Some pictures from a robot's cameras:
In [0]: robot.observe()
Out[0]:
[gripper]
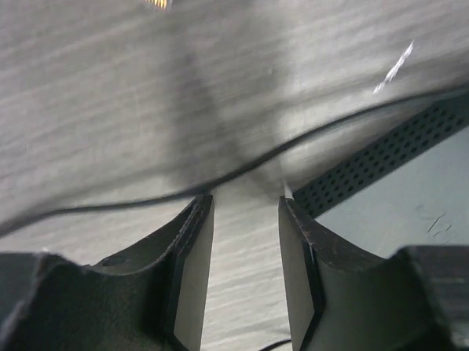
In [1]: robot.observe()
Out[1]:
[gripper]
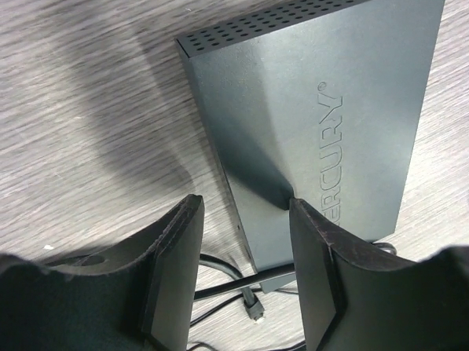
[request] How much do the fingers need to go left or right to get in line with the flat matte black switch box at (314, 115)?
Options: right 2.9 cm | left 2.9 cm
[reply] right 2.9 cm
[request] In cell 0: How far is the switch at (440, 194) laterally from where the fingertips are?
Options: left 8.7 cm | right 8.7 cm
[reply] right 8.7 cm
